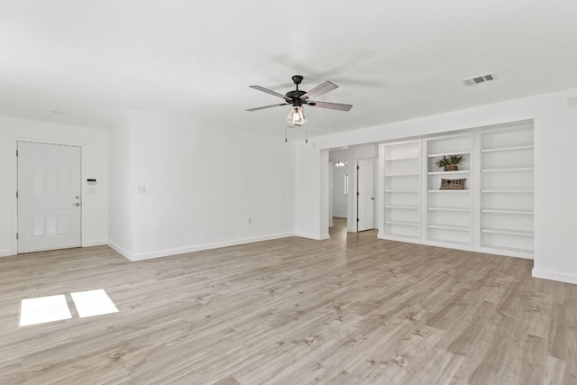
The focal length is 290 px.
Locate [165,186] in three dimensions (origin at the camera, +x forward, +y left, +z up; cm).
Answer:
(518, 221, 11)

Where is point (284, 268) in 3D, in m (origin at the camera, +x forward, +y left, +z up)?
(4.45, 0.06, -1.17)

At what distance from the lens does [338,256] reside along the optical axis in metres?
5.23

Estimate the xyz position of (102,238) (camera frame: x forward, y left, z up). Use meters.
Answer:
(6.20, 4.00, -0.99)

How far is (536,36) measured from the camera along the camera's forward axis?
2.47m

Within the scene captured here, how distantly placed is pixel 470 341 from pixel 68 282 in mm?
4570

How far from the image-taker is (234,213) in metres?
6.20

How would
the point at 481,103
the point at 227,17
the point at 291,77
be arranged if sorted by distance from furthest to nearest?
1. the point at 481,103
2. the point at 291,77
3. the point at 227,17

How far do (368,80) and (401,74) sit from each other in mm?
375

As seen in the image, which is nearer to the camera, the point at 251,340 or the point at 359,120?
the point at 251,340

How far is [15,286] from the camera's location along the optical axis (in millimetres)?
3615

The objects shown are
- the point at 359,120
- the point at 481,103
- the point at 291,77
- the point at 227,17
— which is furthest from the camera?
the point at 359,120

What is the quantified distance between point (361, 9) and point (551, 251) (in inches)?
163

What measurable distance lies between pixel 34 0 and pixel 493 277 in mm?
5590

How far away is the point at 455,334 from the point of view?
2.43 m

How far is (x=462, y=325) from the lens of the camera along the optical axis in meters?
2.57

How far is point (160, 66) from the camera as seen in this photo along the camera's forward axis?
10.0 feet

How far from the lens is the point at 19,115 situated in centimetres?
513

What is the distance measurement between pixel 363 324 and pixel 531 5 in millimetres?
2787

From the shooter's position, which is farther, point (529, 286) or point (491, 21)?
point (529, 286)

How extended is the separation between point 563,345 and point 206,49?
153 inches

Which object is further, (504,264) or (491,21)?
(504,264)

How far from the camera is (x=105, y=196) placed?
623 centimetres
